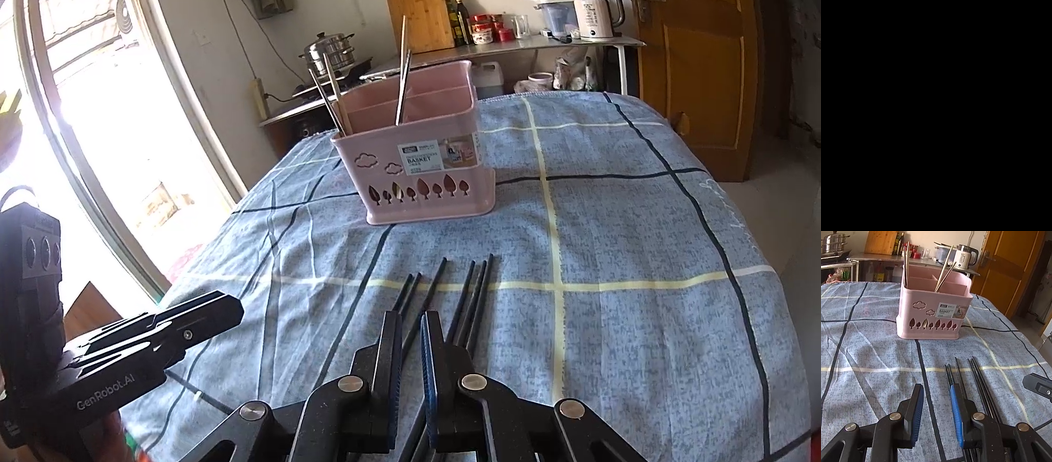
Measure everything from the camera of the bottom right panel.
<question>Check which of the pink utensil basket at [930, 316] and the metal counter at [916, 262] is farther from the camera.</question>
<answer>metal counter</answer>
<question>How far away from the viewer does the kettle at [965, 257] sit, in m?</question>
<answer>1.144</answer>
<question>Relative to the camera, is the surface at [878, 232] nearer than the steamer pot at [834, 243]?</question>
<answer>No</answer>
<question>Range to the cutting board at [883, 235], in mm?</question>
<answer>1140</answer>
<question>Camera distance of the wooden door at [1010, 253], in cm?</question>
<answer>125.2</answer>
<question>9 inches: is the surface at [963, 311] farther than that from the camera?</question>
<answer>Yes</answer>
